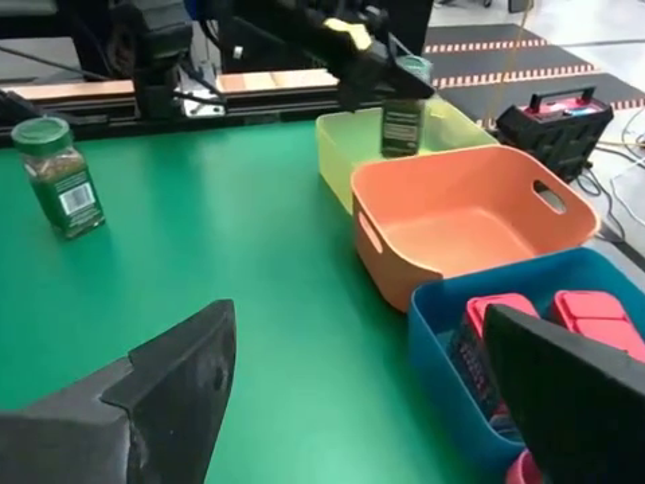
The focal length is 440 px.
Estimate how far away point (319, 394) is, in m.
0.336
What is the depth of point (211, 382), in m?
0.087
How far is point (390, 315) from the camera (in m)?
0.396
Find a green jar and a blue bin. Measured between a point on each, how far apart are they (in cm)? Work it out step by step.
Green jar: at (55, 166), depth ≈ 38.5 cm
Blue bin: at (575, 269), depth ≈ 38.2 cm
Difference in the image plane ≈ 47.2 cm
Depth difference = 38.5 − 38.2 = 0.3 cm
Distance = √(difference in the image plane² + depth difference²) = √(47.2² + 0.3²) = 47.2 cm
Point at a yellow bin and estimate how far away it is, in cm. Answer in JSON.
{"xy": [348, 129], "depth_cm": 54.5}
